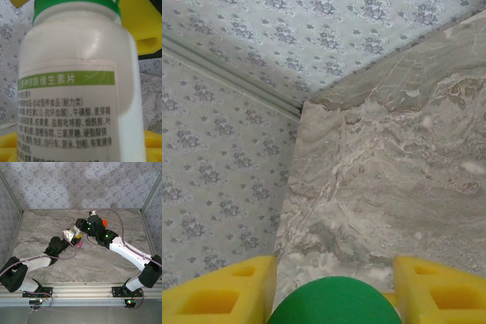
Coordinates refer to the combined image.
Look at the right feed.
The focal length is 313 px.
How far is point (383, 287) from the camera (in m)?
0.430
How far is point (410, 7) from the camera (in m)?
0.509
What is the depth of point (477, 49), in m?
0.454
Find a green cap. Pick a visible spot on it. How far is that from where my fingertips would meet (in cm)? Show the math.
Where the fingertips would meet: at (335, 270), depth ≈ 9.3 cm
Green cap: at (334, 314), depth ≈ 7.6 cm
Ahead = object depth − fingertip depth = 7.6 − 9.3 = -1.7 cm
Right of the fingertips ≈ 0.0 cm
Down from the fingertips ≈ 0.4 cm
Distance = √(ahead² + right² + down²) = √((-1.7)² + 0.0² + 0.4²) = 1.7 cm
